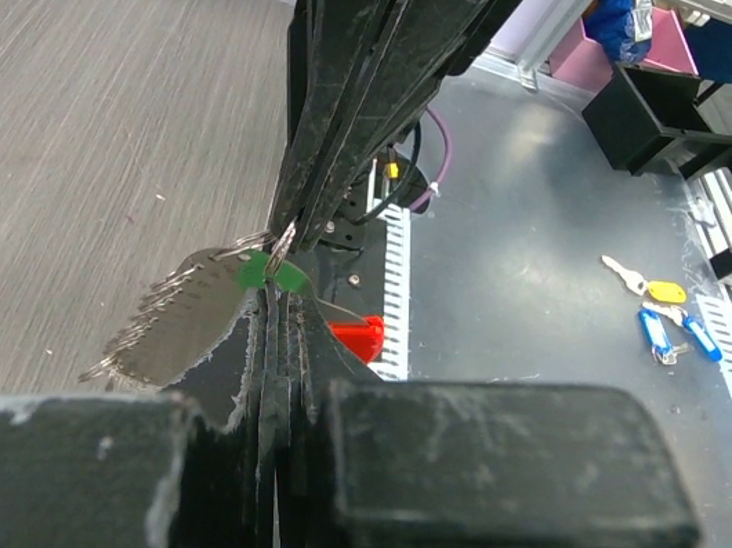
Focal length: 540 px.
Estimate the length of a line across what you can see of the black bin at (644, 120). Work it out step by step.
Physical span ≈ 12.9 cm
Edges: (651, 171), (667, 72)
Span in pixels = sqrt((667 - 651)^2 + (171 - 72)^2) = 100 px
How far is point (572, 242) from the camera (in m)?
0.574
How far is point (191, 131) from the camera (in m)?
0.519
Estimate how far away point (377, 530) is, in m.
0.030
